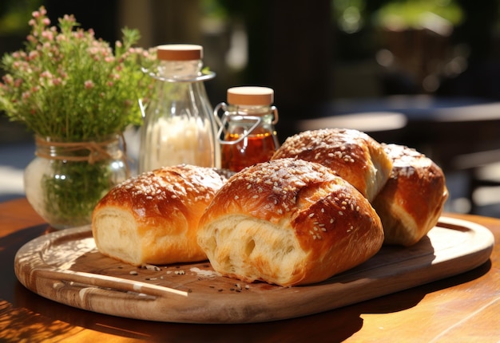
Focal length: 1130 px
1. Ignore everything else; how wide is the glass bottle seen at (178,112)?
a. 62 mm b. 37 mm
a. 62 mm
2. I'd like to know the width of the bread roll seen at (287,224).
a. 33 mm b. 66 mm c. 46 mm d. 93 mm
d. 93 mm
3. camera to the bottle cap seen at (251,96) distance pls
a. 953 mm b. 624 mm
a. 953 mm
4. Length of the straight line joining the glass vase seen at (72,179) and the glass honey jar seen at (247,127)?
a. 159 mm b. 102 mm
a. 159 mm
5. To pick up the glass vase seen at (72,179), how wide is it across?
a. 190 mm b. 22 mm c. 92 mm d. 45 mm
c. 92 mm
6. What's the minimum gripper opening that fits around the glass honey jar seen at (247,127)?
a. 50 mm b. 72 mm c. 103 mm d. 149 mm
a. 50 mm
